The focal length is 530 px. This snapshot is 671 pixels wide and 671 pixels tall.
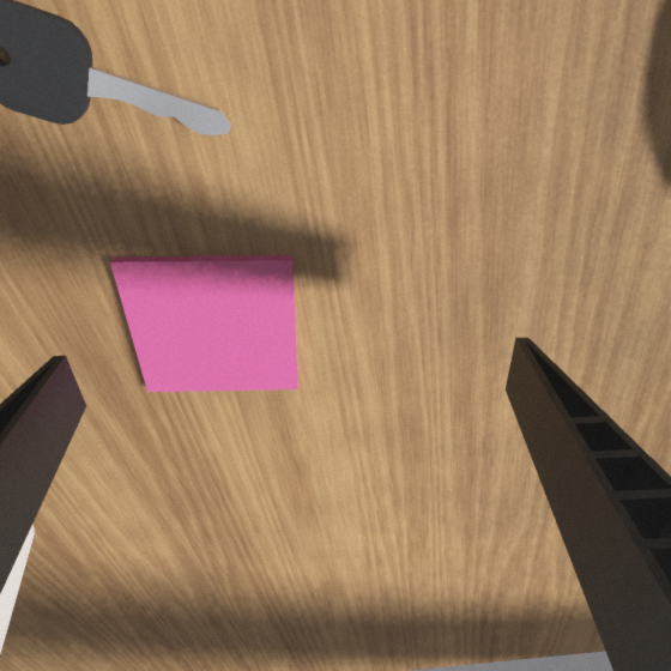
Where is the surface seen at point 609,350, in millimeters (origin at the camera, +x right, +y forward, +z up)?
(90, 175, -5)

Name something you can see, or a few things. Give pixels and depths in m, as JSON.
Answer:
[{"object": "tile", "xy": [211, 321], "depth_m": 0.158}, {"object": "key", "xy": [70, 78], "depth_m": 0.115}]

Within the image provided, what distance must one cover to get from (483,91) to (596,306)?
0.254 ft

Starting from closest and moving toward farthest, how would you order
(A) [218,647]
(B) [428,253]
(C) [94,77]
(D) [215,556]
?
1. (C) [94,77]
2. (B) [428,253]
3. (D) [215,556]
4. (A) [218,647]

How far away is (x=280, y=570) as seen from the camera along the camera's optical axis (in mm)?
256

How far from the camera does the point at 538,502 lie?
229 mm

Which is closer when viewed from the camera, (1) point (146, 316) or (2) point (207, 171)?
(2) point (207, 171)

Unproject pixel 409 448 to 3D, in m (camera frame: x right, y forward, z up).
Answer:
(0.028, 0.203, -0.043)

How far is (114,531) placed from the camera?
22.9cm

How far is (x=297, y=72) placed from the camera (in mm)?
119

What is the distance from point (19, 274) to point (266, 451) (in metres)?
0.101

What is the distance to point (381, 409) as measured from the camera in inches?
7.42

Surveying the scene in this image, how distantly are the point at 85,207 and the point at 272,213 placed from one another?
4.8 centimetres

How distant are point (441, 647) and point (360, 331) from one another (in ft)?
0.824

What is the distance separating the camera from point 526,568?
0.264 m

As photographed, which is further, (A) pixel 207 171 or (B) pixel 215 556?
(B) pixel 215 556

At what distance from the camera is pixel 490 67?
0.394 feet

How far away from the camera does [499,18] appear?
0.114 m
